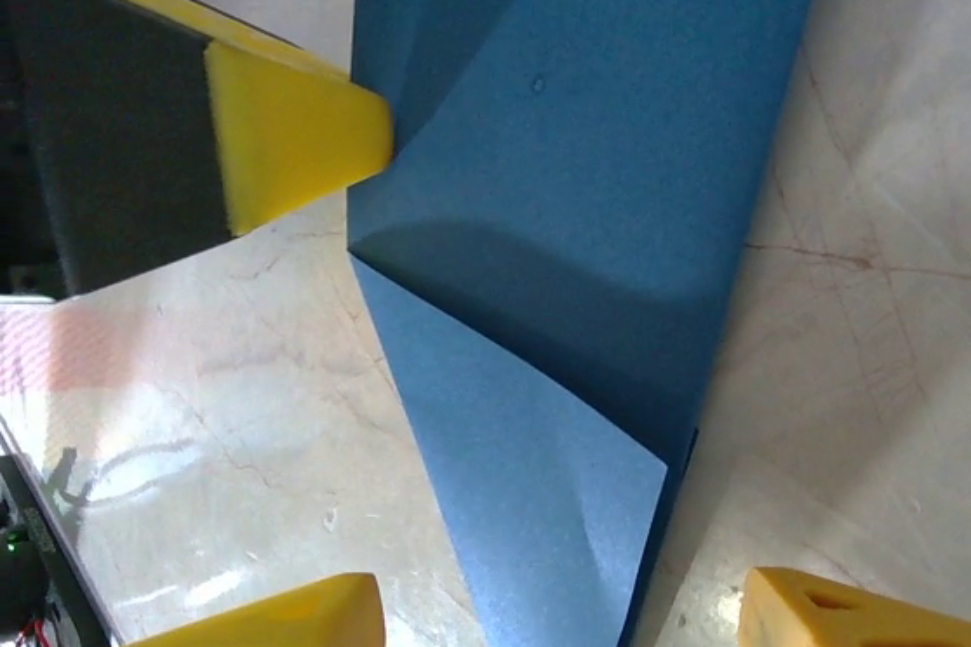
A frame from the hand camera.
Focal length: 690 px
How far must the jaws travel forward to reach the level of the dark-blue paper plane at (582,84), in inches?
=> The dark-blue paper plane at (582,84) is 2.7 inches ahead.
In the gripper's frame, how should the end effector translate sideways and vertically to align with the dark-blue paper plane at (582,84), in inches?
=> Aligning the claw with the dark-blue paper plane at (582,84) in the end effector's frame takes 0.2 inches to the right and 2.4 inches up.
